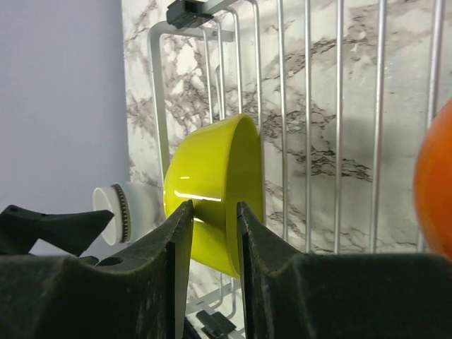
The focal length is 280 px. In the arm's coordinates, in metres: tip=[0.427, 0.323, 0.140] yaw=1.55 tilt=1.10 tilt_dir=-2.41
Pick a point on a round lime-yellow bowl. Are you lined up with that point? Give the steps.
Round lime-yellow bowl: pixel (214, 172)
Where the gripper would land, going straight down: (217, 207)
Offset right in the picture ~ -0.004 m
Offset up in the picture ~ 0.019 m
Picture right, in the arm's axes = (cos(yaw), sin(yaw)) = (cos(1.55), sin(1.55)) = (0.021, 1.000)
Picture up, in the arm's axes = (-sin(yaw), cos(yaw)) = (-1.000, 0.021)
Move = offset right * picture right + offset up * picture up = -0.004 * (0.021, 1.000) + 0.019 * (-1.000, 0.021) = (-0.019, -0.004) m
Goal = tip + move = (0.427, 0.323) + (-0.019, -0.004) = (0.408, 0.319) m
Length of the move = sqrt((-0.019)**2 + (-0.004)**2) = 0.019 m
Lined up (within 0.02 m)? 0.019 < 0.02, so yes
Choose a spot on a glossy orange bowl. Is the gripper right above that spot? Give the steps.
Glossy orange bowl: pixel (433, 165)
Where the gripper would land, going straight down: (217, 207)
Offset right in the picture ~ 0.081 m
Offset up in the picture ~ 0.027 m
Picture right, in the arm's axes = (cos(yaw), sin(yaw)) = (cos(1.55), sin(1.55)) = (0.021, 1.000)
Picture up, in the arm's axes = (-sin(yaw), cos(yaw)) = (-1.000, 0.021)
Move = offset right * picture right + offset up * picture up = 0.081 * (0.021, 1.000) + 0.027 * (-1.000, 0.021) = (-0.025, 0.082) m
Goal = tip + move = (0.427, 0.323) + (-0.025, 0.082) = (0.402, 0.405) m
Length of the move = sqrt((-0.025)**2 + 0.082**2) = 0.086 m
Lined up (within 0.02 m)? 0.086 >= 0.02, so no
